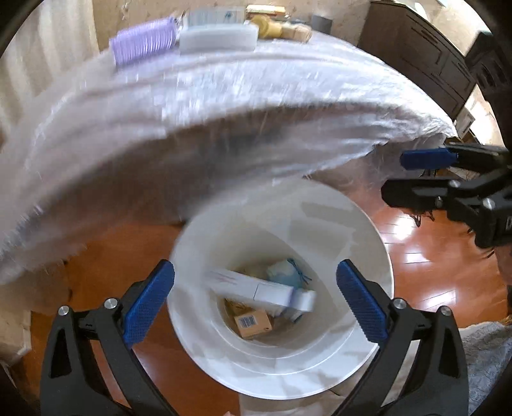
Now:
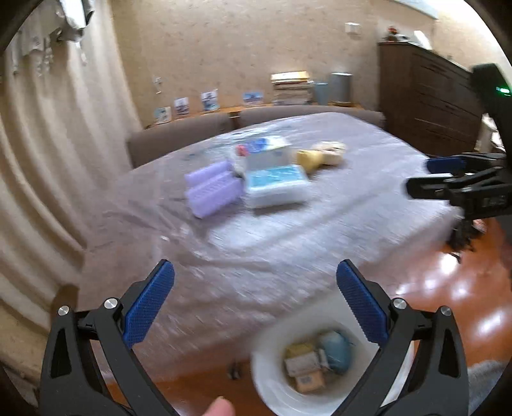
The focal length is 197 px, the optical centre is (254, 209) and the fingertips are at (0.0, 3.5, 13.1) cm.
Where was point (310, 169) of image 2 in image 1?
[264, 35]
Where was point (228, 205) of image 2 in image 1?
[155, 52]
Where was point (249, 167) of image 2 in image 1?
[190, 24]
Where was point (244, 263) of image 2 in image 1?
[152, 81]
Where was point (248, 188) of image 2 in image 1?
[182, 30]
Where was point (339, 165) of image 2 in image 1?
[298, 41]
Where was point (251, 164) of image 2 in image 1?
[194, 22]
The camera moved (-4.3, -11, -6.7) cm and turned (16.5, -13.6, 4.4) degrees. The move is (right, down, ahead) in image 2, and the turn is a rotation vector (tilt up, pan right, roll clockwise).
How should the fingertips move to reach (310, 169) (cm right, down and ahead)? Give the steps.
In image 1: (264, 35)
Lens distortion: too large to triangulate
Estimated depth ≈ 30.5 cm
Right of the camera ≈ 9.1 cm
Down from the camera ≈ -6.4 cm
From the fingertips = (right, down, depth) − fingertips = (9.1, -6.4, 30.5) − (0.0, 3.5, 13.1) = (9.1, -9.9, 17.4) cm
Would the fingertips close on that exact spot? no
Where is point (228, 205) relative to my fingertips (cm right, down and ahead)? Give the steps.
In image 1: (155, 52)
Lens distortion: too large to triangulate
Estimated depth ≈ 28.3 cm
Right of the camera = (x − centre x) × depth ÷ focal length = (228 − 254) × 28.3 ÷ 197 = -3.7 cm
Down from the camera = (y − centre y) × depth ÷ focal length = (205 − 209) × 28.3 ÷ 197 = -0.6 cm
From the fingertips = (right, down, depth) − fingertips = (-3.7, -0.6, 28.3) − (0.0, 3.5, 13.1) = (-3.7, -4.1, 15.2) cm
Would the fingertips close on that exact spot? no
